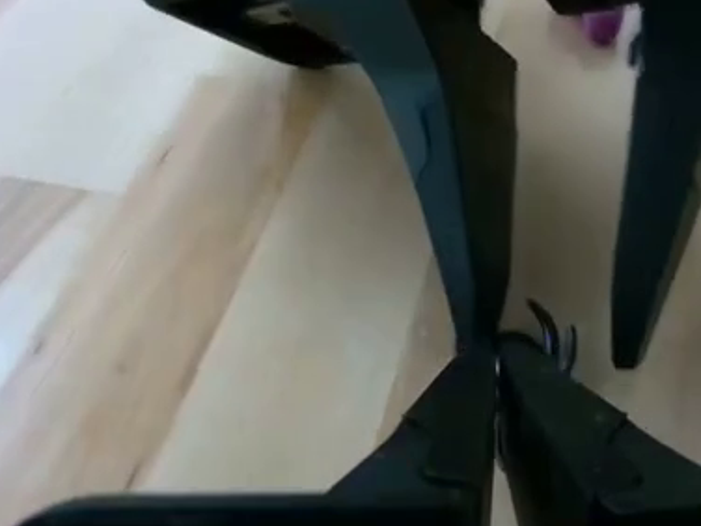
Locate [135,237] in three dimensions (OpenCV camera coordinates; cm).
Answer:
(-5.4, -0.6, 16.4)

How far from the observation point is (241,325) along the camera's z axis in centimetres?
14.4

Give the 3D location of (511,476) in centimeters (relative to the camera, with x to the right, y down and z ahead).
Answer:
(2.5, 3.3, 9.0)

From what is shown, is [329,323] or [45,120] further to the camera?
[45,120]

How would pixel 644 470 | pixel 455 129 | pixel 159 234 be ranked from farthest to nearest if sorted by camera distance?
pixel 159 234 > pixel 455 129 > pixel 644 470

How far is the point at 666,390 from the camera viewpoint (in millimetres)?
115

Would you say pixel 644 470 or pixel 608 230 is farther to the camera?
pixel 608 230

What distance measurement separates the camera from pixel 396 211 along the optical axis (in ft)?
0.50

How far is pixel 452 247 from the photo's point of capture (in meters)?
0.12

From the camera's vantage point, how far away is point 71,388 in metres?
0.14

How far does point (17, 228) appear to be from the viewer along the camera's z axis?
173 millimetres

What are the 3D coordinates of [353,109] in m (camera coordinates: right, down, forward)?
(0.001, -0.044, 0.174)

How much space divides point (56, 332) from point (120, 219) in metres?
0.03

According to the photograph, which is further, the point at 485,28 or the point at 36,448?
the point at 485,28

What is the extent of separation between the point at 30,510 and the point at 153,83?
123mm

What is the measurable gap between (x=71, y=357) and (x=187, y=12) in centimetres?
8.5

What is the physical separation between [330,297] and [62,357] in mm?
63

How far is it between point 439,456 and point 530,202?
95 millimetres

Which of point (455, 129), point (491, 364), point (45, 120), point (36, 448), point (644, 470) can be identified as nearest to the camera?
point (644, 470)

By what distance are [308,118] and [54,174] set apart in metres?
0.07

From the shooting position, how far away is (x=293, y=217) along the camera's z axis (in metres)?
0.16

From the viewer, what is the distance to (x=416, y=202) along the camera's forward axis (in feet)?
0.50

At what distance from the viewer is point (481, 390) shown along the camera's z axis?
8.2cm
